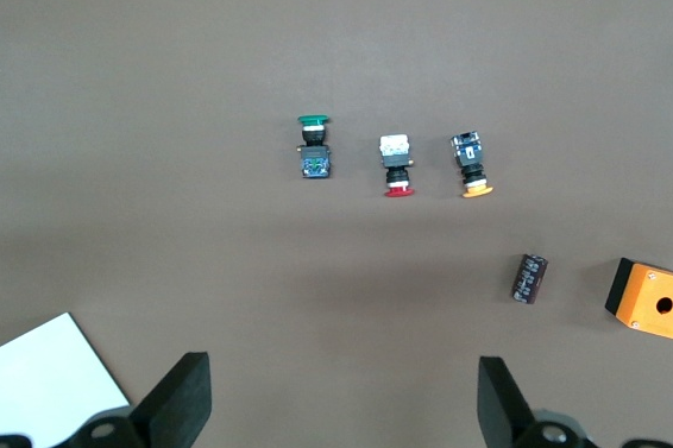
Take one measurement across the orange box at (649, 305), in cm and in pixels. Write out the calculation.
Physical size ≈ 8.0 cm
Opposite edges: (641, 330), (662, 269)
Size in pixels = sqrt((662 - 641)^2 + (330 - 269)^2) = 65 px
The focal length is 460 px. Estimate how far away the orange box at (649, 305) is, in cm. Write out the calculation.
Depth = focal length * physical size / size in pixels = 460 * 8.0 / 65 = 56.6 cm
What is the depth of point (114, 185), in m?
0.61
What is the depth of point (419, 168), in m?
0.61
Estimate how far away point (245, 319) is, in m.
0.64
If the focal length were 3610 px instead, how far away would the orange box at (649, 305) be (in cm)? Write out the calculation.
Depth = focal length * physical size / size in pixels = 3610 * 8.0 / 65 = 444.3 cm
